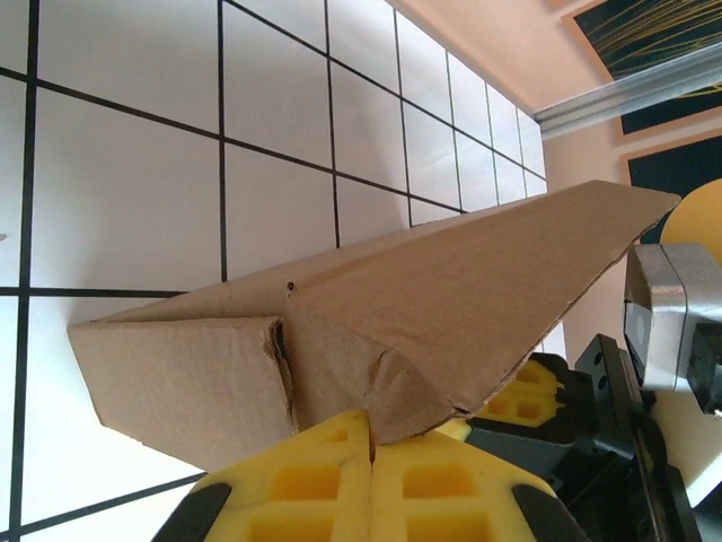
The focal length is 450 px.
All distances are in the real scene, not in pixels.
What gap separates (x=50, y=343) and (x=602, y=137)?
81.8 centimetres

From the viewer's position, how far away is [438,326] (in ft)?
0.294

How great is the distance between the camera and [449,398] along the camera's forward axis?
0.235 ft

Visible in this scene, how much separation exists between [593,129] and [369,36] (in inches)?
20.44

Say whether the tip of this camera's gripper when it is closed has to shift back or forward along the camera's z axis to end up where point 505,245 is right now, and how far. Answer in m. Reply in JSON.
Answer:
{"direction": "forward", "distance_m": 0.037}

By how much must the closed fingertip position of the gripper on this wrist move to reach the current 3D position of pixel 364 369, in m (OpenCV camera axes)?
(0.000, -0.015, -0.006)

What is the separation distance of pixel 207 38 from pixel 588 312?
2.277 feet

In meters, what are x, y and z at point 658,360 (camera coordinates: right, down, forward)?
(0.099, 0.029, 0.146)

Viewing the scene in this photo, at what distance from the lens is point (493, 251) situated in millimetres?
126

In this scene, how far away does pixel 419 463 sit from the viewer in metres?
0.071

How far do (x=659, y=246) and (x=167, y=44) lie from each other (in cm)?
27.6

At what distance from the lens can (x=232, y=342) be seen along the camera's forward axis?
0.114 metres

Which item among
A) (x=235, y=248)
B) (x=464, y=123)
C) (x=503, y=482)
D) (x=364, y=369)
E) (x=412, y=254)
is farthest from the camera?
(x=464, y=123)

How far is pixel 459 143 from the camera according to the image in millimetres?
522

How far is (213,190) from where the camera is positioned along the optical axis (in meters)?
0.273

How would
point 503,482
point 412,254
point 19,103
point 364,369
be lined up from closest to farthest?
1. point 503,482
2. point 364,369
3. point 412,254
4. point 19,103

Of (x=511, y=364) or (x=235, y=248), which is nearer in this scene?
(x=511, y=364)

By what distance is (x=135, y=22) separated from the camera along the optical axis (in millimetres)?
250

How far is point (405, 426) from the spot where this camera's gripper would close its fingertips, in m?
0.020

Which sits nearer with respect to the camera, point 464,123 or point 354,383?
point 354,383

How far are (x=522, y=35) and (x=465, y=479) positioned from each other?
639 millimetres

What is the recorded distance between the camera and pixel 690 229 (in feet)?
2.166

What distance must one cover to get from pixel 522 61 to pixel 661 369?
0.600m

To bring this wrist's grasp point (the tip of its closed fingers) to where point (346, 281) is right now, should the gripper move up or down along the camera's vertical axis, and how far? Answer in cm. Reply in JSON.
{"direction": "up", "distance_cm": 3.2}

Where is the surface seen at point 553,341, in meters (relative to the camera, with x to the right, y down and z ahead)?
(0.290, 0.101, 0.662)

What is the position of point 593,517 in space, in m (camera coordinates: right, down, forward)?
(0.088, 0.091, 0.166)

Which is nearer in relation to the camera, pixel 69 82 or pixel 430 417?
pixel 430 417
